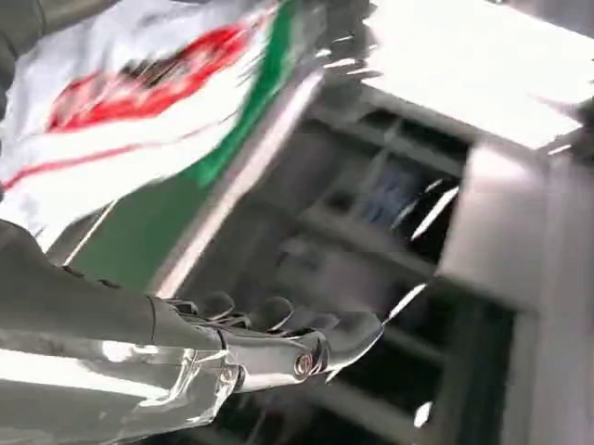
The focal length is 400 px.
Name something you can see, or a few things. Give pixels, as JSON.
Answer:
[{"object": "parcel", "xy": [130, 103]}]

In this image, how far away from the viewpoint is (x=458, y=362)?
8.523 ft

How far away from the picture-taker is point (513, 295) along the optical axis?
2.827 m

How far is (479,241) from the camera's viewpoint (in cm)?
305.0

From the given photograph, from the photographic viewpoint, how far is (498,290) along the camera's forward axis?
2847mm

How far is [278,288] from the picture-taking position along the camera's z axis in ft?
9.498
